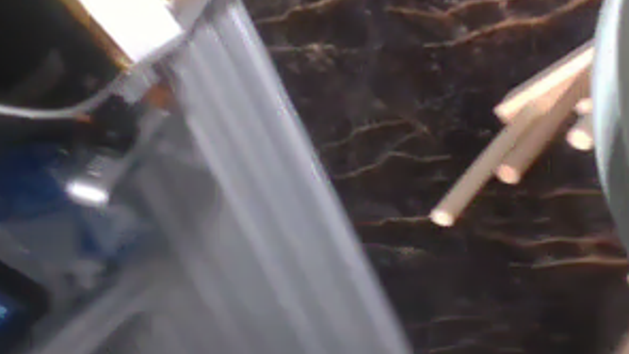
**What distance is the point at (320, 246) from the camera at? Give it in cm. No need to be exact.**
Approximately 68 cm

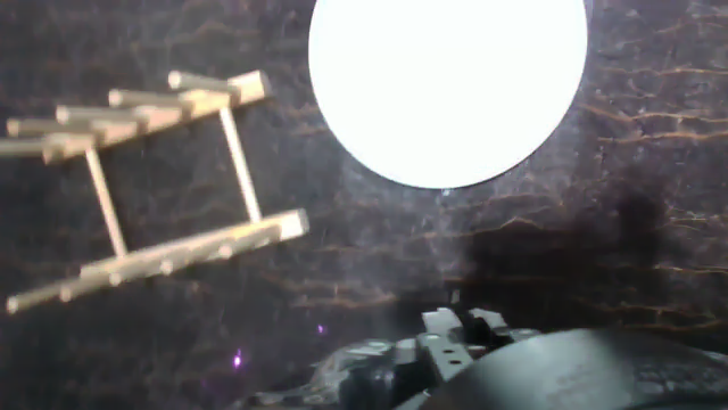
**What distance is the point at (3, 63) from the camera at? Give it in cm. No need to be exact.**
Approximately 39 cm

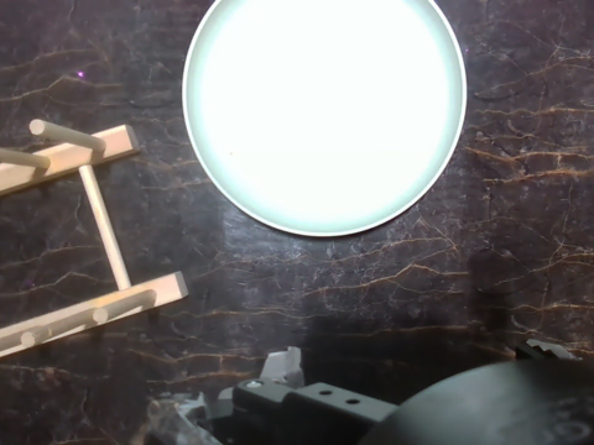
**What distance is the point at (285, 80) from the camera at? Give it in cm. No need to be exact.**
Approximately 42 cm

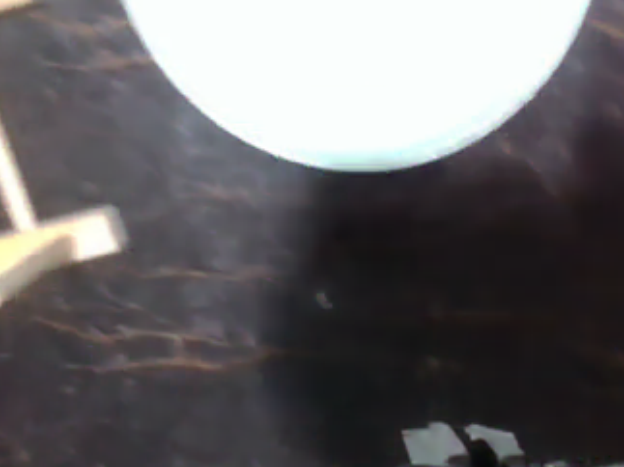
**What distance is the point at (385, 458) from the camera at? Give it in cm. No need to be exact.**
Approximately 44 cm

